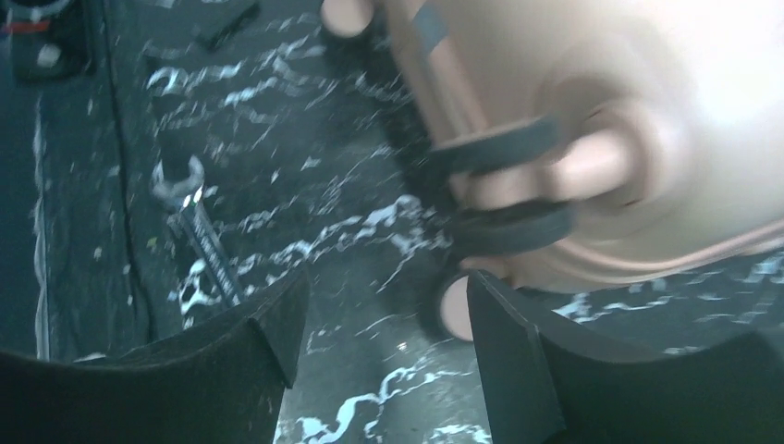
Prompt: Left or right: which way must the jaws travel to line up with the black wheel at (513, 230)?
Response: The answer is right.

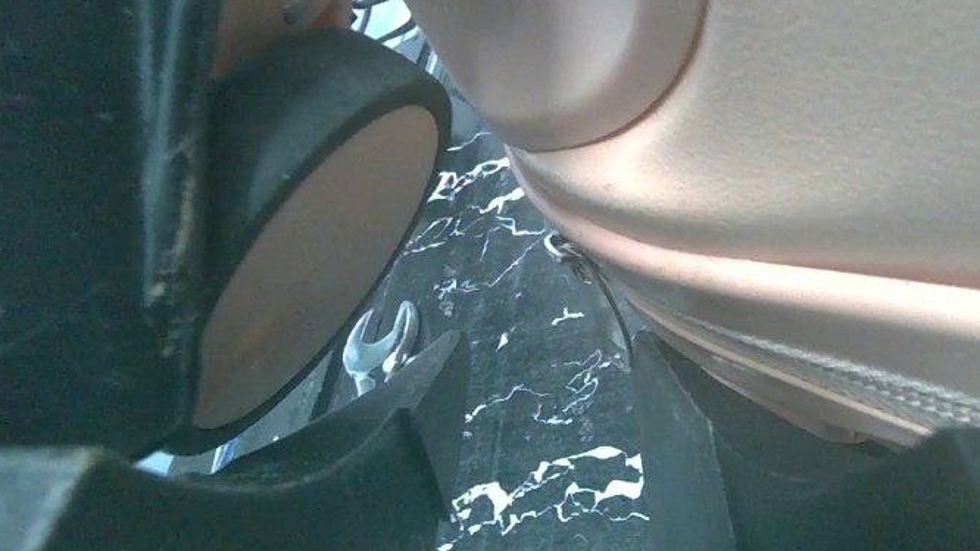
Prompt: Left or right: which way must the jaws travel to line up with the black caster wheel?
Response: The answer is left.

